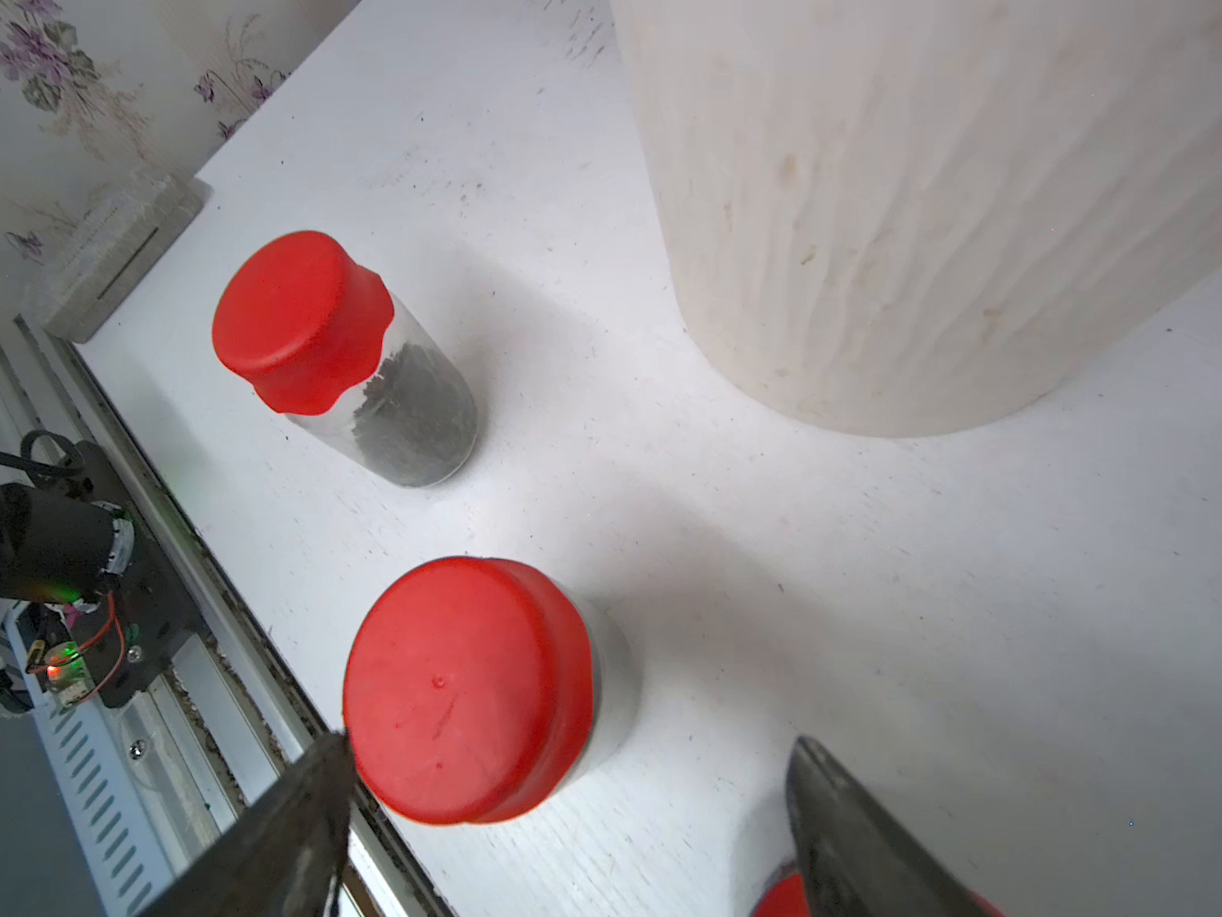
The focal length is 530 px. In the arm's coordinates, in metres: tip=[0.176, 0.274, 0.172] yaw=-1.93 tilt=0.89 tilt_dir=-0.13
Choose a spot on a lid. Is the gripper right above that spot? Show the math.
Lid: pixel (472, 670)
Spot straight below the gripper: (660, 728)
Error right in the picture ≈ -0.029 m
Error up in the picture ≈ 0.016 m
Picture right, in the arm's axes = (cos(yaw), sin(yaw)) = (cos(-1.93), sin(-1.93)) = (-0.352, -0.936)
Picture up, in the arm's axes = (-sin(yaw), cos(yaw)) = (0.936, -0.352)
Move = error right × picture right + error up × picture up = -0.029 × (-0.352, -0.936) + 0.016 × (0.936, -0.352) = (0.025, 0.022) m
Goal = tip + move = (0.176, 0.274) + (0.025, 0.022) = (0.201, 0.296) m
Distance to move = √(0.025² + 0.022²) = 0.033 m
Lined up (within 0.02 m)? 0.033 ≥ 0.02, so no
